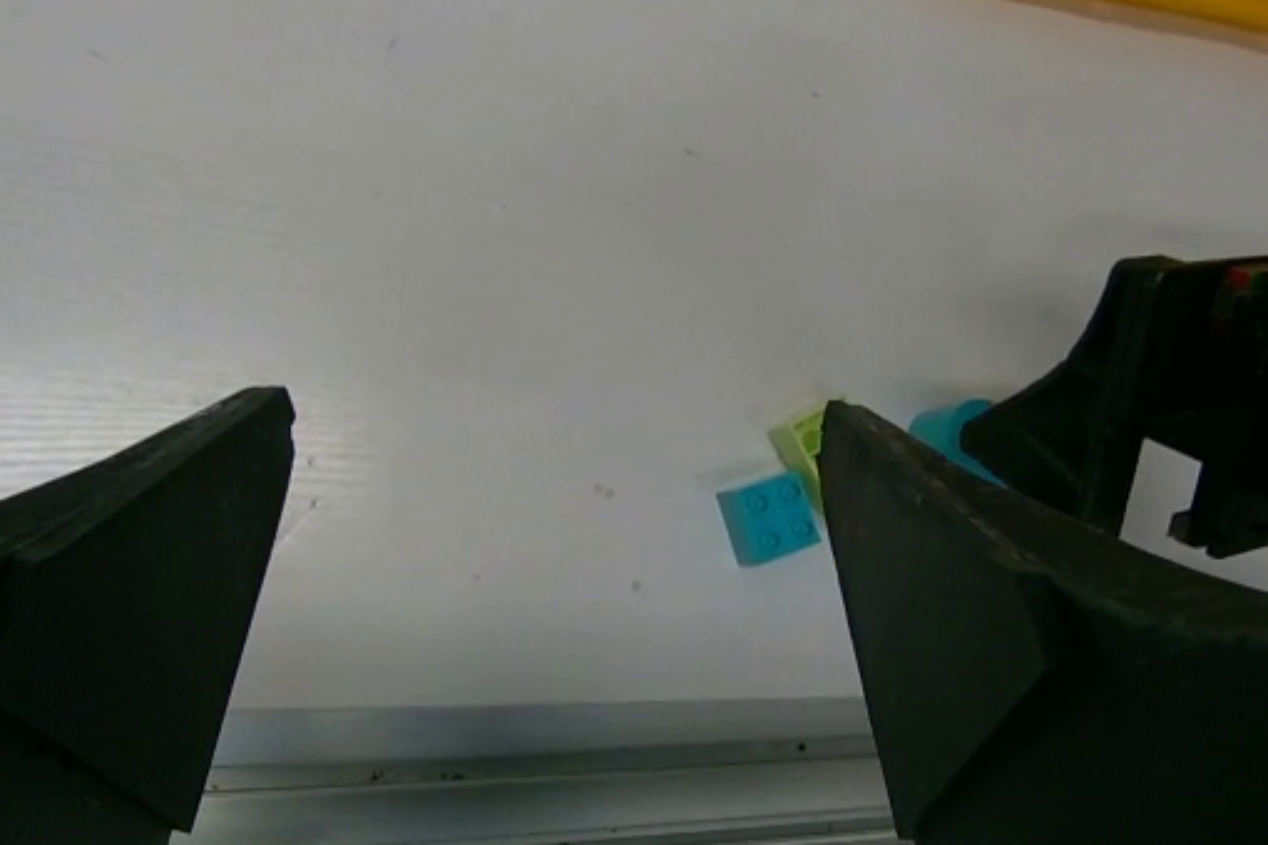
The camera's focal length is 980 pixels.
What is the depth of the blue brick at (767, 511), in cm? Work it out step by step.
Physical size ≈ 3.0 cm
Edge pixels: (759, 483), (781, 554)
Size in the image = √((781 - 759)² + (554 - 483)²) = 74 px
Distance from the camera = focal length · physical size / size in the image = 980 · 3.0 / 74 = 39.7 cm
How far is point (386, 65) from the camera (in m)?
0.418
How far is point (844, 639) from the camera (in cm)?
41.6
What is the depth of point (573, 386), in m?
0.408
